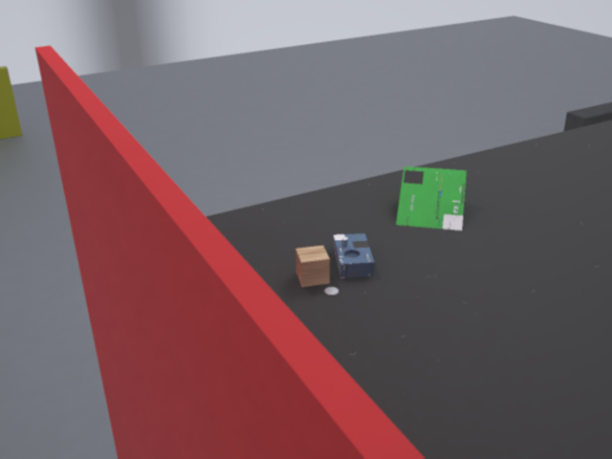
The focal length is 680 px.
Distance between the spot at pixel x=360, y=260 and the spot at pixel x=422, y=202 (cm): 21
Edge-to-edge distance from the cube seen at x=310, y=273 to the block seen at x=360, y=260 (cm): 2
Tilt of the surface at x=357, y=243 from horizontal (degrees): 0
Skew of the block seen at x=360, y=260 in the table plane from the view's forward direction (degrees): 4
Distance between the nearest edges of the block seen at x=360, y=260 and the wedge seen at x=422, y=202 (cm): 9
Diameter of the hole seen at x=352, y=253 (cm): 2
